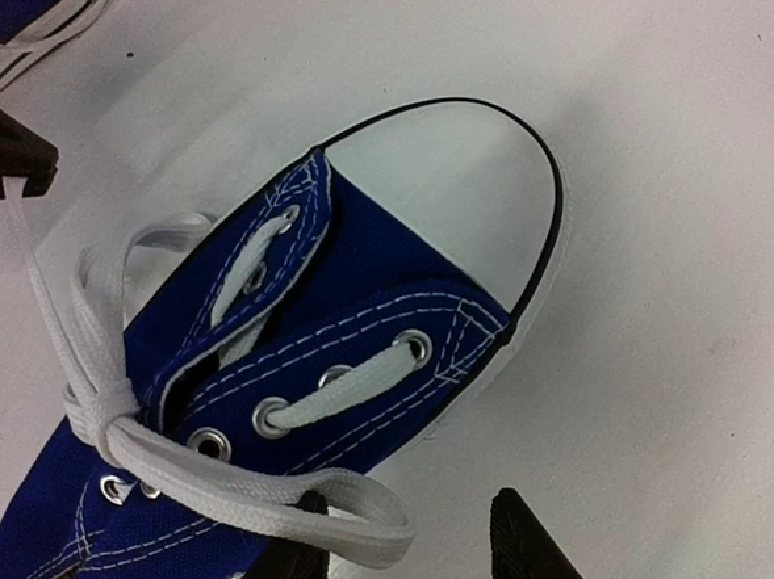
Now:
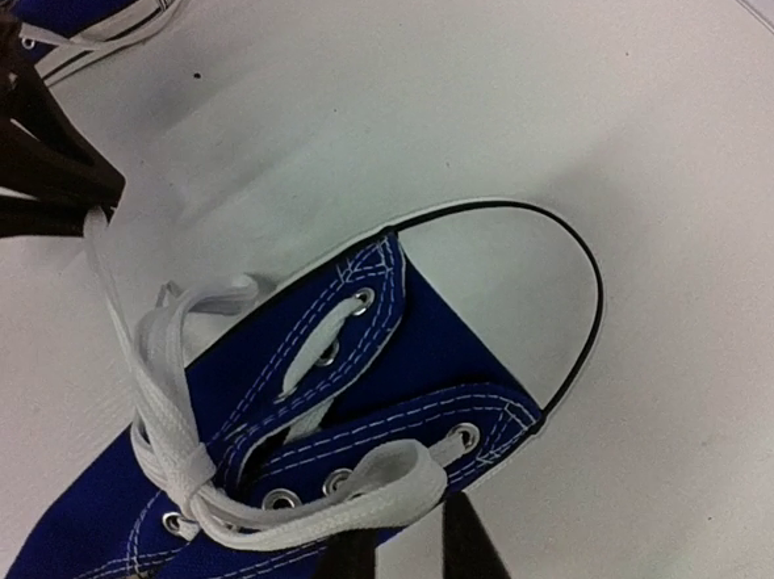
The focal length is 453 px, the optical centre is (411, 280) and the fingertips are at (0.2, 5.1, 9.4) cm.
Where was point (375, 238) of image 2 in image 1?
[302, 159]
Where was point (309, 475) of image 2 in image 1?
[235, 408]
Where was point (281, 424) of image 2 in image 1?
[200, 353]
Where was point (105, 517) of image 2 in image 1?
[61, 501]
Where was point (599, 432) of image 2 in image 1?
[588, 345]
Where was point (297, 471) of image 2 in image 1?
[222, 405]
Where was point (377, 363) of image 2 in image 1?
[307, 277]
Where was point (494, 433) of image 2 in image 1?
[451, 342]
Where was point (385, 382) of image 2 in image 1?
[316, 297]
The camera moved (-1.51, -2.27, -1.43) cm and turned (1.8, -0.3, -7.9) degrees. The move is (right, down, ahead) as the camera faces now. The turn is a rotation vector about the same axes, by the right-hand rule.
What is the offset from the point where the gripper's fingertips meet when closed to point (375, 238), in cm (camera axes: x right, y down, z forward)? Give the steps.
In image 1: (302, 159)
Lens distortion: small
Without the rotation = (302, 159) rotated by (-1.8, 0.3, 7.9) degrees = (322, 161)
Shift in y = 161 - 238 = -77 px
Pixels from centre = 161 - 280 = -119 px
Depth = (focal length * move down - pixels from centre * move ahead) / shift = (453 * (-2.27) - (-119) * (-1.43)) / (-77) = (-1028.31 - 170.17) / (-77) = -1198.48 / (-77) = 15.6 cm
Right of the camera = (x - centre x) * depth / focal length = (375 - 411) * 15.6 / 453 = -1.2 cm
Down from the camera = (y - centre y) * depth / focal length = (238 - 280) * 15.6 / 453 = -1.4 cm
From the fingertips = (right, down, depth) - fingertips = (-1.2, -1.4, 15.6) - (0.2, 5.1, 9.4) = (-1.4, -6.5, 6.2) cm
Between the fingers? no
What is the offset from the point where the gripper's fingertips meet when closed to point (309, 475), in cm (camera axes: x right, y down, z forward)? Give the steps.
In image 1: (235, 408)
Lens distortion: large, but it has little effect on this depth
Without the rotation = (235, 408) rotated by (-1.8, 0.3, 7.9) degrees = (219, 398)
Shift in x = 219 - 309 = -90 px
Pixels from centre = 219 - 411 = -192 px
Depth = (focal length * move right - pixels from centre * move ahead) / shift = (453 * (-1.51) - (-192) * (-1.43)) / (-90) = (-684.03 - 274.56) / (-90) = -958.59 / (-90) = 10.7 cm
Right of the camera: about -2.6 cm
Down from the camera: about 5.0 cm
From the fingertips = (right, down, depth) - fingertips = (-2.6, 5.0, 10.7) - (0.2, 5.1, 9.4) = (-2.8, -0.1, 1.3) cm
Between the fingers? maybe
